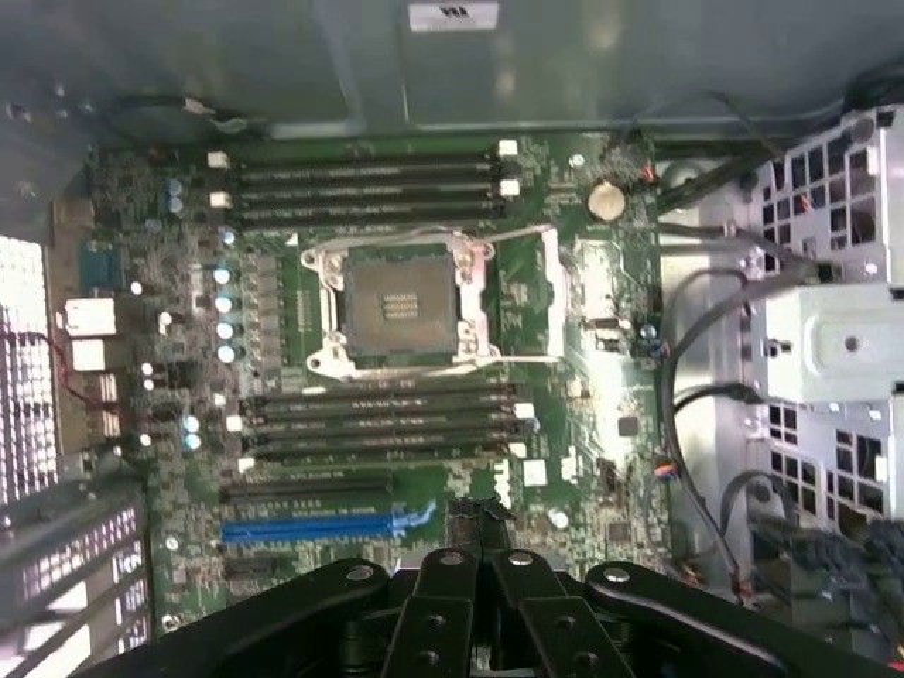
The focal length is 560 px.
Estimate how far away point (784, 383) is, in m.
0.227
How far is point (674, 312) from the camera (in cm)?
31.6
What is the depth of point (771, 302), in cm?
22.7
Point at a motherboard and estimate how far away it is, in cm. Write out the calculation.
Position in the image: (362, 332)
Edge pixels: (106, 393), (662, 353)
Span in pixels = √((662 − 106)² + (393 − 353)²) = 557 px
True span ≈ 29.0 cm
Distance = focal length × true span / span in pixels = 560 × 29.0 / 557 = 29.2 cm
